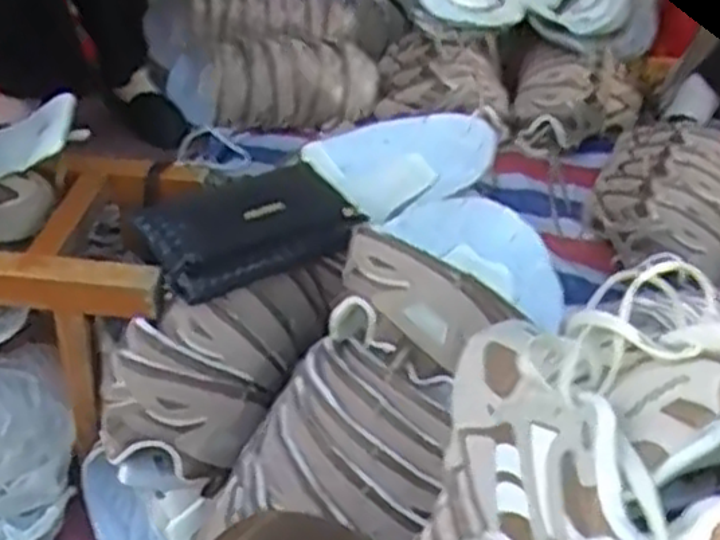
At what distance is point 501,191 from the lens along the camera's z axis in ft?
4.765

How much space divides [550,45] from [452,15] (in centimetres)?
17.5

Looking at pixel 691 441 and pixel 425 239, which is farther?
pixel 425 239

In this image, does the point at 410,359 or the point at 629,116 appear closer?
the point at 410,359

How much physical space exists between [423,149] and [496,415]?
1.883 ft

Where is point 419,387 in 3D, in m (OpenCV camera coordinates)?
(0.051, 0.100, 0.764)

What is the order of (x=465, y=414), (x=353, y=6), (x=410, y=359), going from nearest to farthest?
(x=465, y=414), (x=410, y=359), (x=353, y=6)

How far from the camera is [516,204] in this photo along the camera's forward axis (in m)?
1.471

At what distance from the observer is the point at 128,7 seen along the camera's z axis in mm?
1392

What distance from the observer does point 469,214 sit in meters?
0.938

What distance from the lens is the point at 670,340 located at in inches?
16.51

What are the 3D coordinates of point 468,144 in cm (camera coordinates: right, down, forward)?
(11.8, -13.7, 98.3)

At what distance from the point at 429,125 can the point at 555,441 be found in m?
0.656

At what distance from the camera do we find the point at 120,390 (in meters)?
0.794

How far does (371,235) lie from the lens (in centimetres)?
81.7

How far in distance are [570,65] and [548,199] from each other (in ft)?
0.733

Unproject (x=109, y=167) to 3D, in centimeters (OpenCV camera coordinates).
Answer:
(-25.9, -10.6, 92.1)

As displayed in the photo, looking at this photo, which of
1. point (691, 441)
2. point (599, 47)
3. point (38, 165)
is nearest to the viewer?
point (691, 441)

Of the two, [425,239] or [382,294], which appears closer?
[382,294]

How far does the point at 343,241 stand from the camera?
873 millimetres

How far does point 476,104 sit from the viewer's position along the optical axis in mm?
1482

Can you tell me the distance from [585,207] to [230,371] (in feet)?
2.454

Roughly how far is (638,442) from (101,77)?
4.185ft
